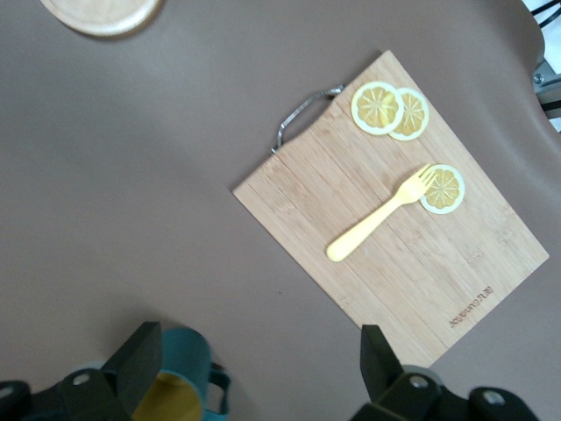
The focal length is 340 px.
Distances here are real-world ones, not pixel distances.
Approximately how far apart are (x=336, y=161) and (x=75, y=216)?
0.986 feet

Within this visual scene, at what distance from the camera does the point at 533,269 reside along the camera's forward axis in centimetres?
42.7

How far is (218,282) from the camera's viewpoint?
0.405 meters

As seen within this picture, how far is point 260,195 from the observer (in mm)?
382

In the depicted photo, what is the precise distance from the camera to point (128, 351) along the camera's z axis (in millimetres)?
122

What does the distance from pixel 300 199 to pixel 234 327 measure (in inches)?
6.92

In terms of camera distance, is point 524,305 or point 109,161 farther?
point 524,305

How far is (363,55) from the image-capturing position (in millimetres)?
391

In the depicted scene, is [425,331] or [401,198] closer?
[401,198]

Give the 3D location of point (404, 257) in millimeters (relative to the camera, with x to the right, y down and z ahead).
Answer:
(146, 52, 408)

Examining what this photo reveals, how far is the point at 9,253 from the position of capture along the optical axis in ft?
1.239

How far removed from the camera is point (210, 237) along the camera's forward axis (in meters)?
0.398

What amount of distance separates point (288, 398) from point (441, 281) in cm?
24.2

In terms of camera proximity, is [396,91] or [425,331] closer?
[396,91]

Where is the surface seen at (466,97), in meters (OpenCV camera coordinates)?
(0.216, -0.137, 0.397)

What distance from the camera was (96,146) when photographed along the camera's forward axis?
0.375 m

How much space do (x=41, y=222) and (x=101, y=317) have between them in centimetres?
12.7

